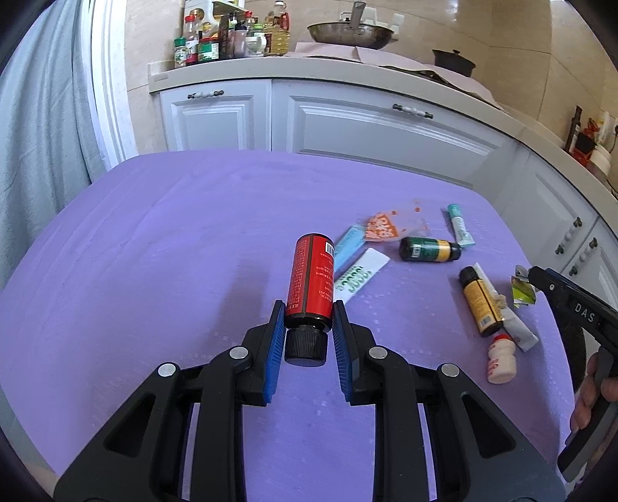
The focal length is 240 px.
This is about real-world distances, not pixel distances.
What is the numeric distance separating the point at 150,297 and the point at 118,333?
0.045 meters

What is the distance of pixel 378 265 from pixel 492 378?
146 millimetres

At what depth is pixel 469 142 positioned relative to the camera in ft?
1.818

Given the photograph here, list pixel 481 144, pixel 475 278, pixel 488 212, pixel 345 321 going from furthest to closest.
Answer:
1. pixel 481 144
2. pixel 488 212
3. pixel 475 278
4. pixel 345 321

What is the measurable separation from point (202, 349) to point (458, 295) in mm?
225

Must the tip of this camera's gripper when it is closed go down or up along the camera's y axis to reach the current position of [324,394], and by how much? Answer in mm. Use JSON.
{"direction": "down", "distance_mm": 58}

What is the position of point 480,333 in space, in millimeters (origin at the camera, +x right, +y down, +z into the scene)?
(148, 72, 160)

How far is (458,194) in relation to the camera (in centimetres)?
34.6

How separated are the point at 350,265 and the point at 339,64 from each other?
54.0 cm

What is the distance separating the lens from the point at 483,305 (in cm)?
16.6

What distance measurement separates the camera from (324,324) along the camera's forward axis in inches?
4.16

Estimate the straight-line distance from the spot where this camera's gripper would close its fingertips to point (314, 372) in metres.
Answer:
0.048

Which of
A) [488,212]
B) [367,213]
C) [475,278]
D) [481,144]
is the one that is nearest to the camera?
[475,278]

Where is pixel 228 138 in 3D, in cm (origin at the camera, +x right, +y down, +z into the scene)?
(-25.3, -34.3, 64.6)

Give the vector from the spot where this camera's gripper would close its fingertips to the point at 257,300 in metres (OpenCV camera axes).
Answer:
(-0.042, 0.005, 0.051)

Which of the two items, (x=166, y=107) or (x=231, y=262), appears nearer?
(x=231, y=262)

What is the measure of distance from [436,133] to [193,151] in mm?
632

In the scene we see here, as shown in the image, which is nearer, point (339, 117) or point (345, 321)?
point (345, 321)

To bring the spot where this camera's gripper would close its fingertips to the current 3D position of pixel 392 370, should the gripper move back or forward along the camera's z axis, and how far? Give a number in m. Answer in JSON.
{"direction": "back", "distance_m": 0.064}

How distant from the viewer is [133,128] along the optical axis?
51.2 centimetres

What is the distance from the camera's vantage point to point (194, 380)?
65mm

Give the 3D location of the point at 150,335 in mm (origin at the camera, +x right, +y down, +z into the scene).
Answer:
(-124, 66, 146)

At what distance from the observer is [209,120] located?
0.605 metres

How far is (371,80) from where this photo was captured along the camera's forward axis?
0.481 metres

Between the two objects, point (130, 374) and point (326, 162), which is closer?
point (130, 374)

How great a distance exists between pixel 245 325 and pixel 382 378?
0.401ft

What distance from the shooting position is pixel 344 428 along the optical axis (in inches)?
4.58
